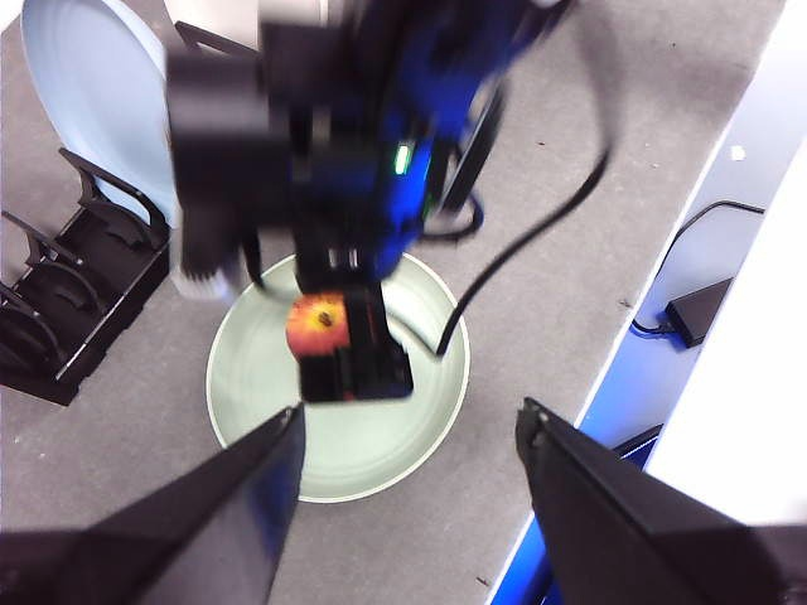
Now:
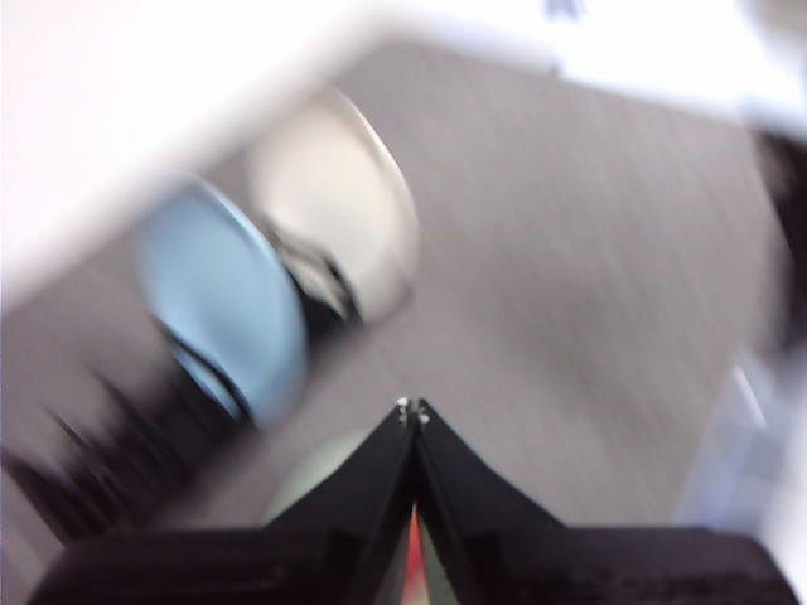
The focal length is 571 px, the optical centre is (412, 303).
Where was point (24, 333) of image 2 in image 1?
out of view
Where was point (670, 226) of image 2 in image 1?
out of view
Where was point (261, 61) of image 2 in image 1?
out of view
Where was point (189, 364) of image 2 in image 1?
[105, 188]
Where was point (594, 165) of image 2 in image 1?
out of view
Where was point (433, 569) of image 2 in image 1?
on the gripper
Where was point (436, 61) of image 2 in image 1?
out of view
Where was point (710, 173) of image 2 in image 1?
out of view
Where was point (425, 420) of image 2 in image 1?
on the gripper
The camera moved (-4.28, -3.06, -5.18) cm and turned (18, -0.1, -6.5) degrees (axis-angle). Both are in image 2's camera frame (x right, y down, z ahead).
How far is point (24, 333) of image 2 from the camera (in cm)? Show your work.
In image 1: out of view, so can't triangulate
Estimated depth ≈ 68.5 cm
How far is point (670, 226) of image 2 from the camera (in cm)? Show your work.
In image 1: out of view, so can't triangulate
Estimated depth ≈ 68.2 cm
